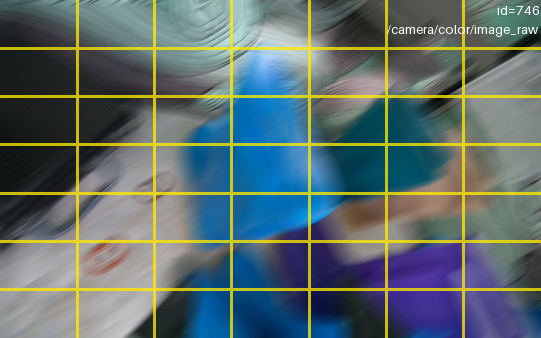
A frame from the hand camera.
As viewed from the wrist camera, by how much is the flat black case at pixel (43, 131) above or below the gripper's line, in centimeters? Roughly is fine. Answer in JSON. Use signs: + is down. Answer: {"down_cm": -2}
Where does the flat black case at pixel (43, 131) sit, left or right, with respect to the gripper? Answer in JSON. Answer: {"result": "left"}
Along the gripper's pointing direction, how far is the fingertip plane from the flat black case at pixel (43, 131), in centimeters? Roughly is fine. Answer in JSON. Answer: {"result_cm": 18}
